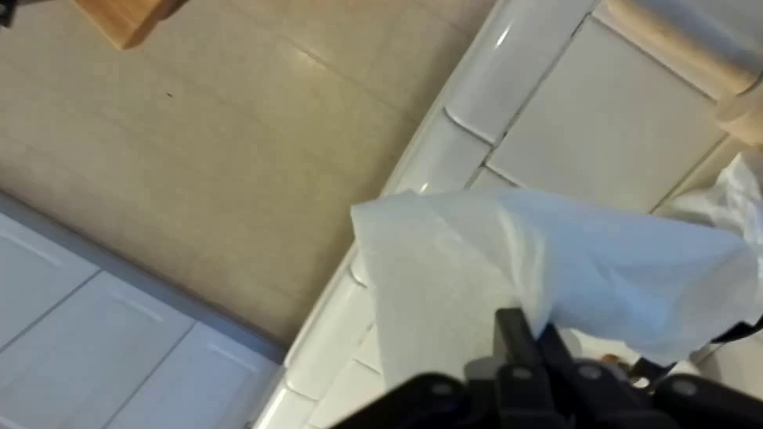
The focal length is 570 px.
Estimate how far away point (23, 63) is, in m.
1.44
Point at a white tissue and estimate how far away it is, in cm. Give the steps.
Pixel: (637, 279)
Edge pixels: (371, 292), (757, 260)
Size in the image = sqrt((757 - 371)^2 + (292 - 260)^2) = 387 px
Real size: about 12.2 cm
Distance = focal length * real size / size in the image = 570 * 12.2 / 387 = 18.0 cm
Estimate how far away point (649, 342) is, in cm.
17.8
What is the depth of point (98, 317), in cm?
161.9
